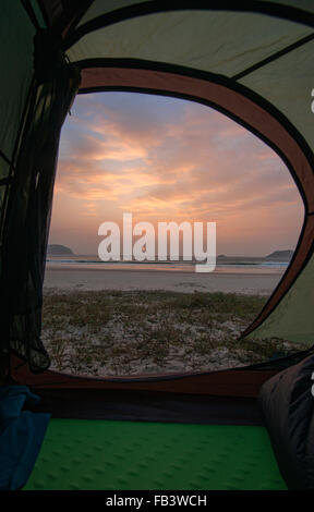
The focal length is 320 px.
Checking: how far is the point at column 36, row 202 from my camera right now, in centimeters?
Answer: roughly 77.3 centimeters
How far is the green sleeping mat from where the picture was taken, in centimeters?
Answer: roughly 72.4 centimeters
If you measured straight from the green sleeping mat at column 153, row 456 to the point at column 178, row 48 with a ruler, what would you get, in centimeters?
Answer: roughly 102.0 centimeters
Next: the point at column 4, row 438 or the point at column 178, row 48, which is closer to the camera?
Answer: the point at column 4, row 438
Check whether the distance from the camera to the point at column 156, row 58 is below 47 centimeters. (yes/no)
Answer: no
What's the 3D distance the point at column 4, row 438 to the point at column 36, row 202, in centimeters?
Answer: roughly 54.9 centimeters
